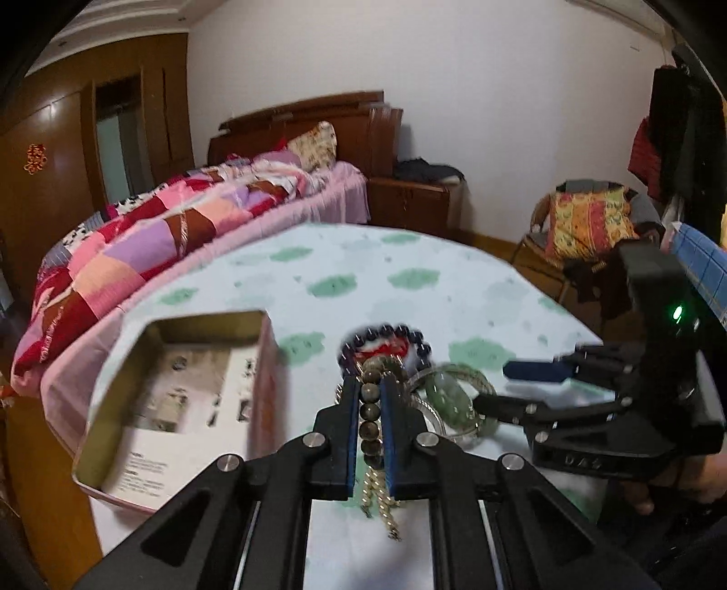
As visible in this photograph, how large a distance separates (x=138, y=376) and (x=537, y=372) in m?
0.36

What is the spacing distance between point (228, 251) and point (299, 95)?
5.776 feet

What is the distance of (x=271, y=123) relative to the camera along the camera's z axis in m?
1.83

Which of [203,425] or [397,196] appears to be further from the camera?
[397,196]

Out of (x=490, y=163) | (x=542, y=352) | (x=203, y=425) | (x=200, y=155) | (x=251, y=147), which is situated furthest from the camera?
(x=200, y=155)

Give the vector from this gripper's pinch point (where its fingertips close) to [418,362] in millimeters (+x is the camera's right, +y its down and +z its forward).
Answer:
(45, 8, 107)

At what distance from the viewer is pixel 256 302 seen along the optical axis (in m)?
0.33

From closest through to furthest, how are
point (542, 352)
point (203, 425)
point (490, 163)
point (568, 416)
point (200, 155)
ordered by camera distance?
point (568, 416), point (203, 425), point (542, 352), point (490, 163), point (200, 155)

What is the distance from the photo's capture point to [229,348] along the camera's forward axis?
0.873 ft

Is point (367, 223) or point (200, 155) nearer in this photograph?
point (367, 223)

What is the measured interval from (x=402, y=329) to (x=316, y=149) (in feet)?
5.65

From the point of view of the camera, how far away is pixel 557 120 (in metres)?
1.11

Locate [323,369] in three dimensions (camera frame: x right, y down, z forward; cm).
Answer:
(-4.0, 5.1, 25.0)

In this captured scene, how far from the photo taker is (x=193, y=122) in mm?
2316

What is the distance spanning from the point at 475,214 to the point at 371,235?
157.5 centimetres

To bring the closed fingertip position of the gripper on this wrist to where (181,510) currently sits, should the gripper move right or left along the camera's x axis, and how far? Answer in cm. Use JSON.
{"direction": "left", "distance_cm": 4.6}

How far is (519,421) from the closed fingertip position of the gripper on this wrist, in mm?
95

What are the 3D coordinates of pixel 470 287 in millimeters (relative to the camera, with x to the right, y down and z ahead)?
(133, -32, 342)

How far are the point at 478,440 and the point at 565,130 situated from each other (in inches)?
76.04

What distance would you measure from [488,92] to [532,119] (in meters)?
0.32

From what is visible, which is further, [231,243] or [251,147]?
[251,147]

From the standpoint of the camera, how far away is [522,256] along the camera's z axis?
1.13 metres

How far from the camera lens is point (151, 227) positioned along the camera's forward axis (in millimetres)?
732

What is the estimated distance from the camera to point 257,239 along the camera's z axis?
1.01 m

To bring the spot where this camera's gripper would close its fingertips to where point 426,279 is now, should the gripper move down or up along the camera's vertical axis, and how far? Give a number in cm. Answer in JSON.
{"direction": "up", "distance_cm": 7.9}

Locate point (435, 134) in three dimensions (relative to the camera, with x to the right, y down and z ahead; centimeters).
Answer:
(45.7, -118.6, 154.4)

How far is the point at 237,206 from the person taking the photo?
1.03m
